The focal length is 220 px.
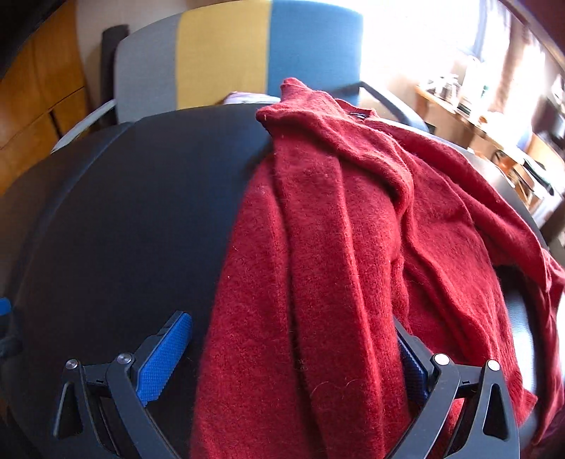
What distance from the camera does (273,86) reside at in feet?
2.142

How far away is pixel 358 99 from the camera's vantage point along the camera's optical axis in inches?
25.75

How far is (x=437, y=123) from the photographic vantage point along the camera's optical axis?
817 mm

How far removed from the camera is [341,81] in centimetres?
61.2

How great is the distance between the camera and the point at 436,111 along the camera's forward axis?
0.772 meters

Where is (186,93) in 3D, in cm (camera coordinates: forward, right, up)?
(66.2, -38.8, 62.2)

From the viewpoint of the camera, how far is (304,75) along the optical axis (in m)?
0.613

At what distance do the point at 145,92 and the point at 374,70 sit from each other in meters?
0.996

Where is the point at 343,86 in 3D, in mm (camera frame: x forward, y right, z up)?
(624, 229, 594)

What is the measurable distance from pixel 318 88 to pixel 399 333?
843 mm

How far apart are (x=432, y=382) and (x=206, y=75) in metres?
0.972

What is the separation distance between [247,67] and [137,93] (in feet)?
1.659

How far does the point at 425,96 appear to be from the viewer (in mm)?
759

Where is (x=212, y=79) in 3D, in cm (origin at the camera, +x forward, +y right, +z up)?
(62.7, -26.7, 64.7)

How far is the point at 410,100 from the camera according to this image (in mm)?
821

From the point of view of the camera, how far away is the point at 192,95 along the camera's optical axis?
671 mm
